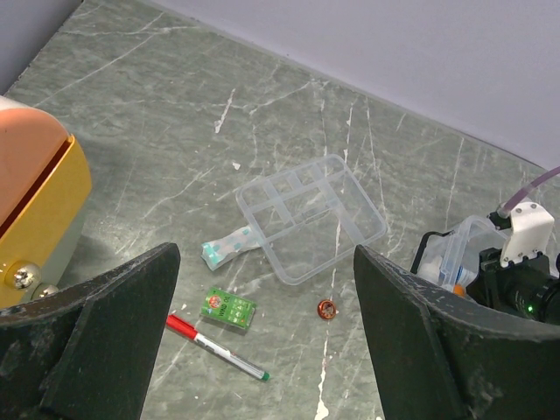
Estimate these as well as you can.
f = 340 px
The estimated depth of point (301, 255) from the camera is 19.6 inches.
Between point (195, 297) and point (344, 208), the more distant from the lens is point (344, 208).
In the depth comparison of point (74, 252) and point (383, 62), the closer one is point (74, 252).
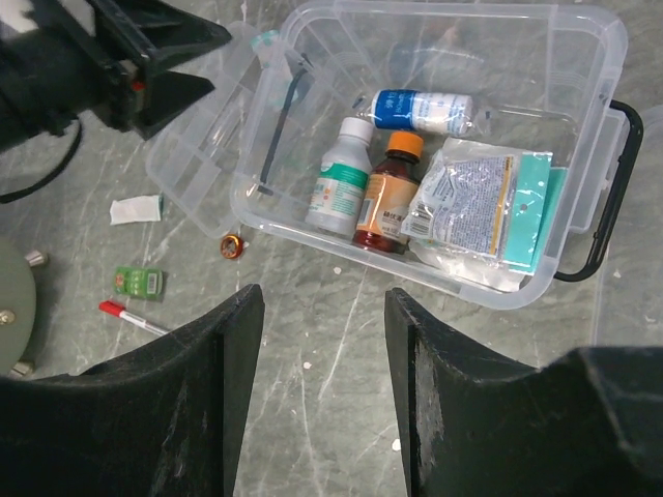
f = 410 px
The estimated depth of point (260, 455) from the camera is 15.6 inches.
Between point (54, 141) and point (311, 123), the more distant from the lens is point (54, 141).
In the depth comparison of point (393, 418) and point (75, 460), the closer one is point (75, 460).
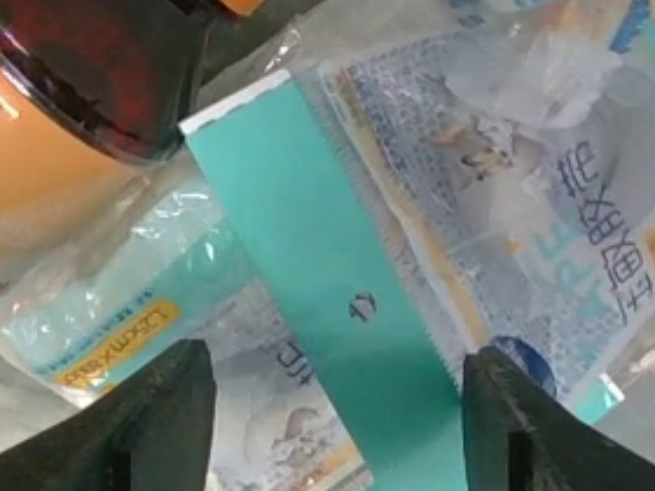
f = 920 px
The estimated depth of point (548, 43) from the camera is 5.7 inches.
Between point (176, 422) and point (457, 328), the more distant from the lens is point (457, 328).
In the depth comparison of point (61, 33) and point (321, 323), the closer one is point (61, 33).
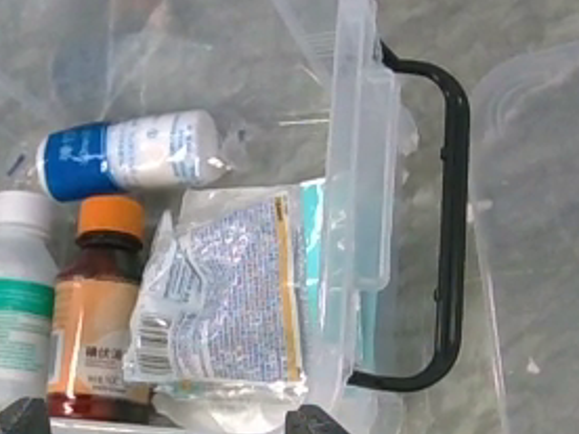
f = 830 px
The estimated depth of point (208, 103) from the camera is 15.1 inches.
